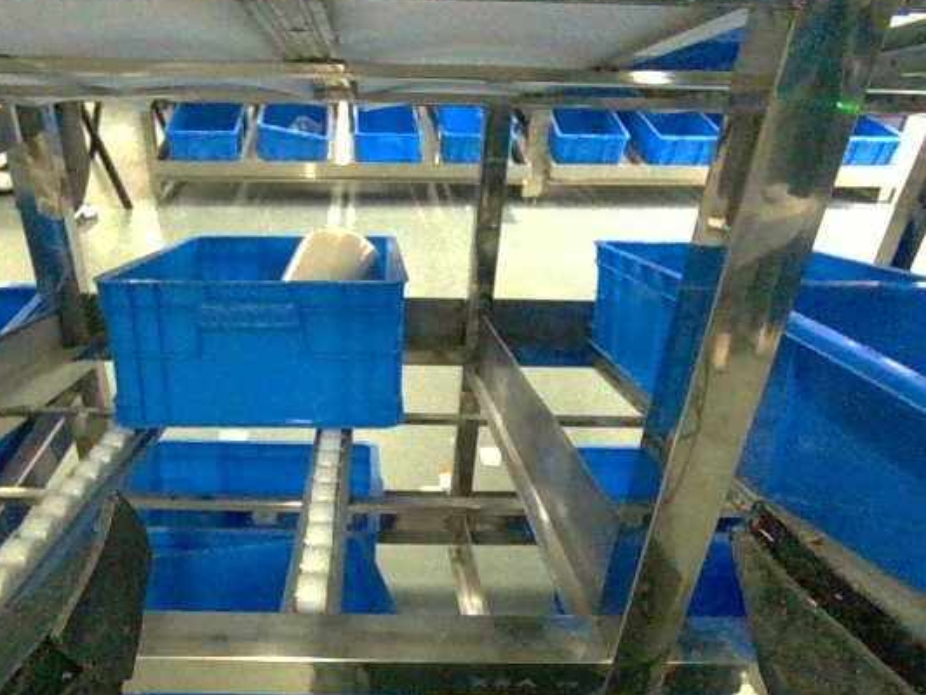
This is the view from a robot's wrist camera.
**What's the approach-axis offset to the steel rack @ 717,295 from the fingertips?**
Close to 22.5 centimeters.

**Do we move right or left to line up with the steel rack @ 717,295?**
Right, judging by the image.

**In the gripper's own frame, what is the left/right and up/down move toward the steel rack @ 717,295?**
Move the gripper 14.6 centimeters right and 6.0 centimeters down.

